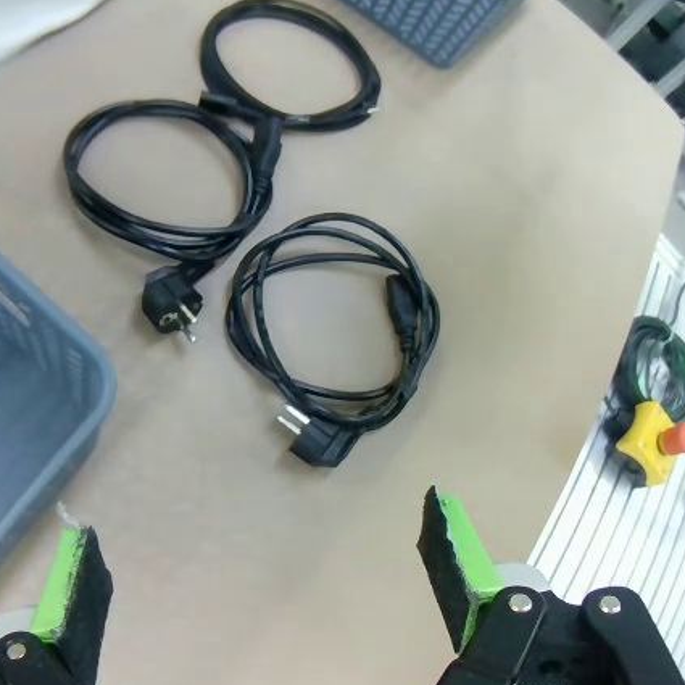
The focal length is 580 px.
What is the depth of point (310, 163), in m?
0.461
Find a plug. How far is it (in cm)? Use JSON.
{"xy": [324, 442], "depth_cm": 37.4}
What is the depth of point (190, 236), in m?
0.397
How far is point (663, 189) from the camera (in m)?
0.592
